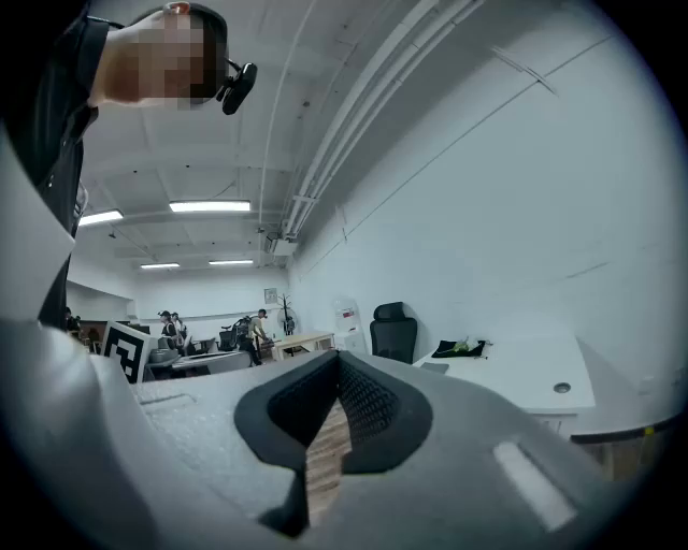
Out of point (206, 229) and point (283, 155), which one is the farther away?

Point (206, 229).

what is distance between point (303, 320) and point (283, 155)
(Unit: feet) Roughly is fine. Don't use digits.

Thirteen feet.

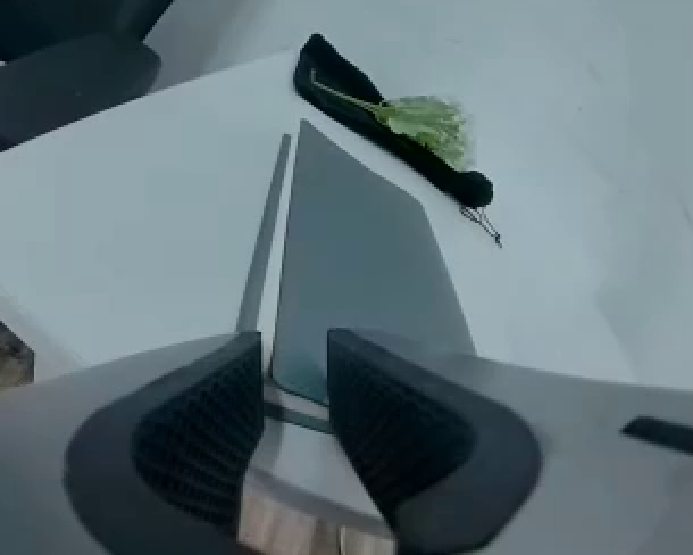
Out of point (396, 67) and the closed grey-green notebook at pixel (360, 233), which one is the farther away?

Point (396, 67).

